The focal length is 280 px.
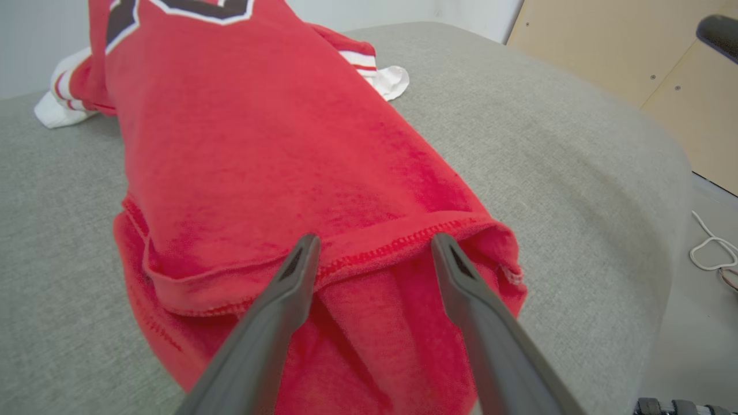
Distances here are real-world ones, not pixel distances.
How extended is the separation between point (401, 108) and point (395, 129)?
0.121 m

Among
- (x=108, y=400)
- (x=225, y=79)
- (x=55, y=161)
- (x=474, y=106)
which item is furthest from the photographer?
(x=474, y=106)

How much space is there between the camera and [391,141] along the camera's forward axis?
0.447 ft

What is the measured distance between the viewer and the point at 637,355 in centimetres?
13.5

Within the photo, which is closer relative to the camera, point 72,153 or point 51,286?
point 51,286

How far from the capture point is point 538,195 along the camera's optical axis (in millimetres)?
200

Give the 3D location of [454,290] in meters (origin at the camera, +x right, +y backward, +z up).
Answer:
(0.024, -0.076, -0.025)

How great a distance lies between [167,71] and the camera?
0.117 metres

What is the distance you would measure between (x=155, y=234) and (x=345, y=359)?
0.081 metres

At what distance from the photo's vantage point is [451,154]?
0.691 feet

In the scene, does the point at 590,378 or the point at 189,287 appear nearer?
the point at 189,287

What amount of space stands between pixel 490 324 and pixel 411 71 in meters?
0.310

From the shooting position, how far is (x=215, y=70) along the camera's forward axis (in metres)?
0.122

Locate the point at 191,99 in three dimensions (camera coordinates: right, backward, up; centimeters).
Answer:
(-7.2, -11.5, 4.1)

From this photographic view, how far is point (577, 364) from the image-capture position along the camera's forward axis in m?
0.129

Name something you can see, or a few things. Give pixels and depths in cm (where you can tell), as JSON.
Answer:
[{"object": "white cable", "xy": [712, 254]}, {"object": "garment", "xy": [277, 150], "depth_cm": 11.8}, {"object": "wooden panel", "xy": [622, 52]}]

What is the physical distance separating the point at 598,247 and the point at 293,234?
19.3cm

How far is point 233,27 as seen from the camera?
0.132m
